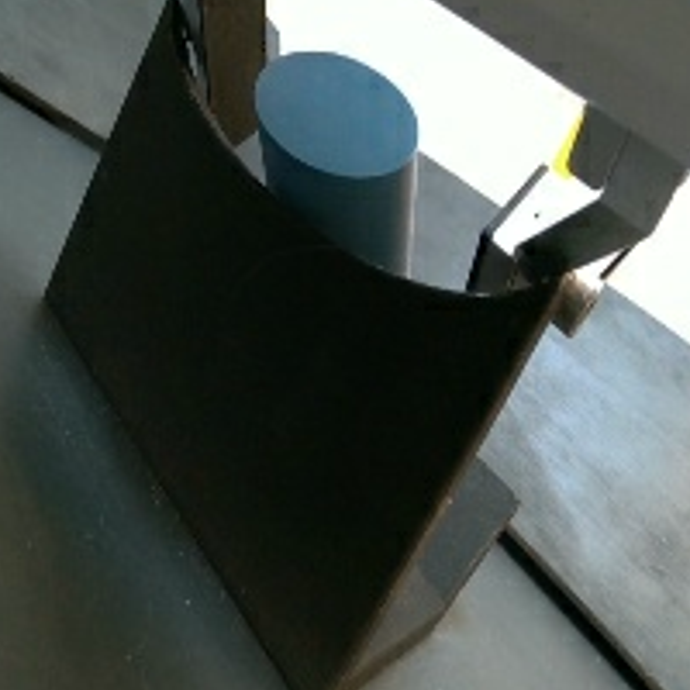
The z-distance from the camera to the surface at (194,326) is 13 centimeters.
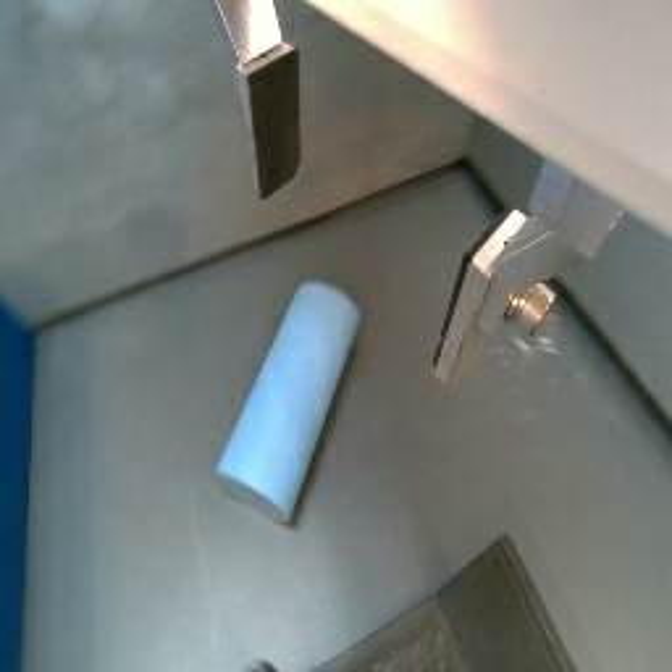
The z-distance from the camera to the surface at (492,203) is 31 centimeters.
